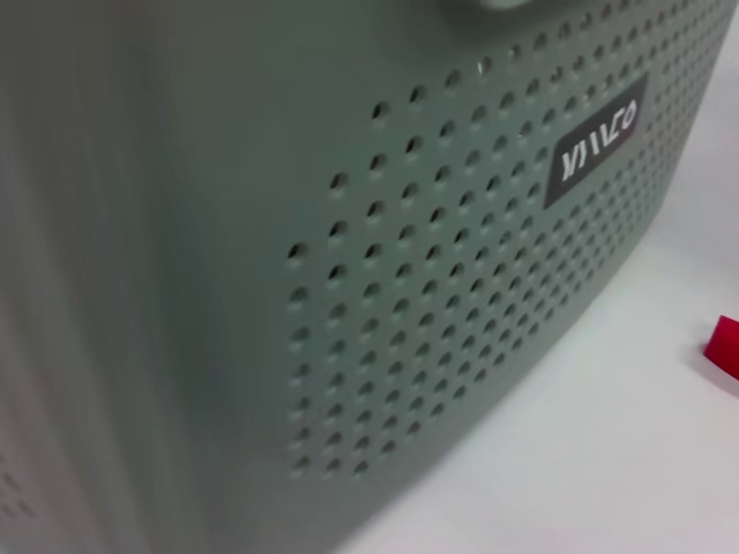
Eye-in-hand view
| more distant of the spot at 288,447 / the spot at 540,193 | The spot at 540,193 |
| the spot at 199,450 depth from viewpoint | 5.3 inches |
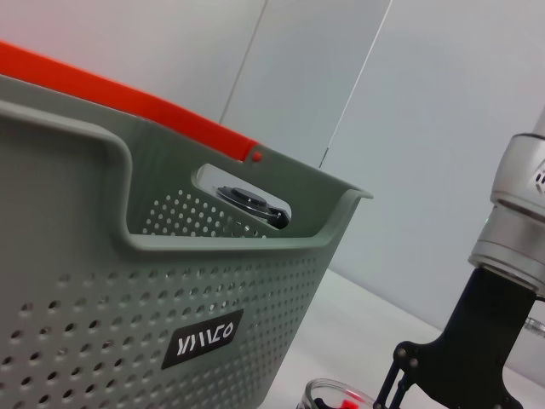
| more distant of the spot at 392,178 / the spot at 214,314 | The spot at 392,178 |
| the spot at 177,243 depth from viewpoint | 8.0 inches |
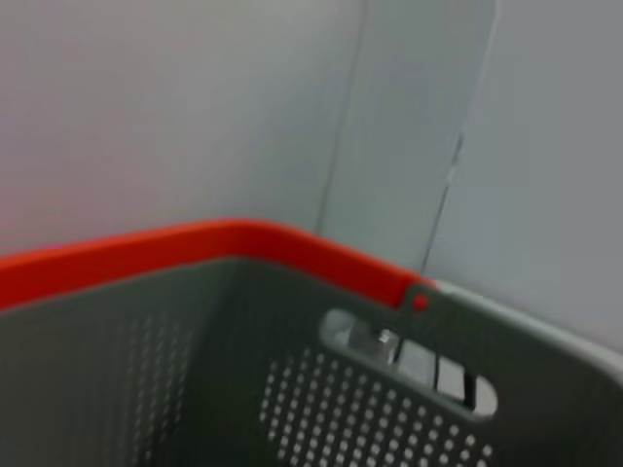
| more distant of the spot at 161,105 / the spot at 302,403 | The spot at 302,403 |
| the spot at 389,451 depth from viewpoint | 14.4 inches |
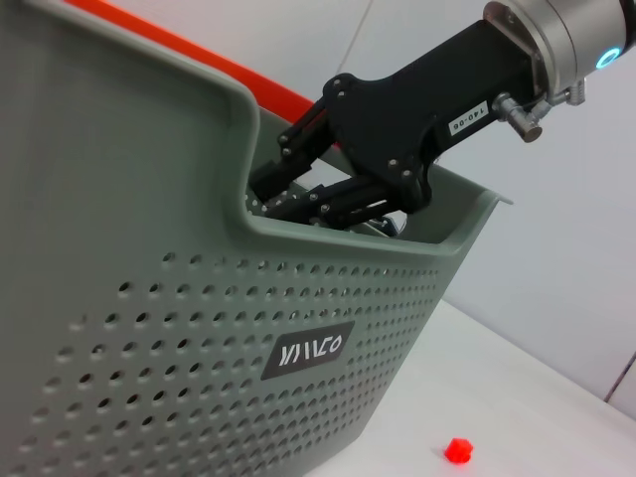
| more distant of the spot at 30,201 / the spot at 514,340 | The spot at 514,340 |
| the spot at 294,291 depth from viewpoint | 9.0 inches |
